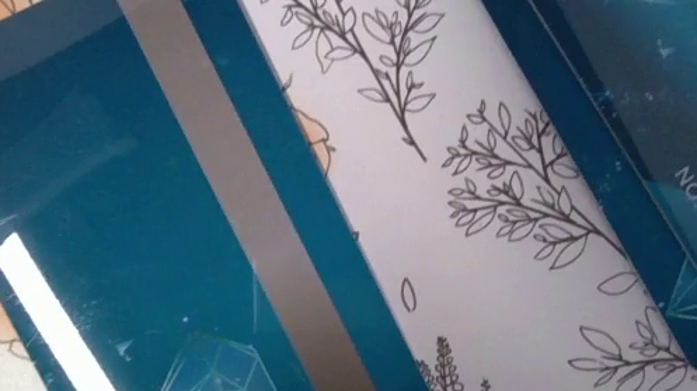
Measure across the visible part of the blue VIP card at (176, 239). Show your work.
Actual span ≈ 5.4 cm
Edge pixels: (12, 320), (319, 169)
Apparent span = √((319 − 12)² + (320 − 169)²) = 342 px
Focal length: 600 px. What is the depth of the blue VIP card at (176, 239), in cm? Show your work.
Depth = focal length × actual span / apparent span = 600 × 5.4 / 342 = 9.5 cm
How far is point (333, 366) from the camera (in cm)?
9.6
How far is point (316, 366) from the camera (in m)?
0.10
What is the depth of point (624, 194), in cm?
9.8
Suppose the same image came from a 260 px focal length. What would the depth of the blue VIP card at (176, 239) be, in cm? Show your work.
Depth = focal length × actual span / apparent span = 260 × 5.4 / 342 = 4.1 cm
